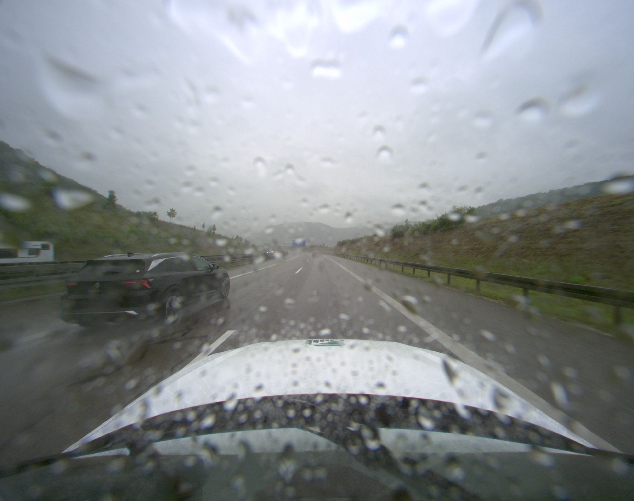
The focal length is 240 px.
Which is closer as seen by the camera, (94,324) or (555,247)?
(94,324)

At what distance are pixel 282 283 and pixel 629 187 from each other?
1894cm

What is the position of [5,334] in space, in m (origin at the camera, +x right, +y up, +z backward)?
(-3.80, -1.01, -2.86)

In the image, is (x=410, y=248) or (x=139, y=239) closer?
(x=410, y=248)

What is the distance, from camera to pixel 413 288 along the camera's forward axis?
9.43 metres

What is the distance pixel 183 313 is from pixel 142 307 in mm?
1511

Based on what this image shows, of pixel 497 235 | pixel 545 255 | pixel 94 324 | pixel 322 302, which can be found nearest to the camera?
pixel 94 324

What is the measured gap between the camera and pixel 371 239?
205ft

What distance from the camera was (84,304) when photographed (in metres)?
3.20

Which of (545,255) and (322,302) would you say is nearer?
(322,302)

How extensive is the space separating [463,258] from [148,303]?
18389 millimetres

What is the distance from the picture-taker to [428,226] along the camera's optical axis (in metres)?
31.5

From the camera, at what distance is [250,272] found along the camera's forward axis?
727 inches

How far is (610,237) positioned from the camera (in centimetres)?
968

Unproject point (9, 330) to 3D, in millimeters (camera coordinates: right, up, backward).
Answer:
(-3571, -925, -2720)

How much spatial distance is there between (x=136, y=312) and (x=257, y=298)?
4035 mm

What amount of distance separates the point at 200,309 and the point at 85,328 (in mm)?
2925

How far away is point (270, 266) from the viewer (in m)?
25.4

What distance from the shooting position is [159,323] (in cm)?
459

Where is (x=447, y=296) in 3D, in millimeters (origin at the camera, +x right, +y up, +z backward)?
(4049, -1490, -7583)

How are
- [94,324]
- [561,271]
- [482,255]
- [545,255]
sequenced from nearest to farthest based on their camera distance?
1. [94,324]
2. [561,271]
3. [545,255]
4. [482,255]

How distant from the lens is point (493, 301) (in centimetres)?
672

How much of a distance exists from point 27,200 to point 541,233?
68.3 m
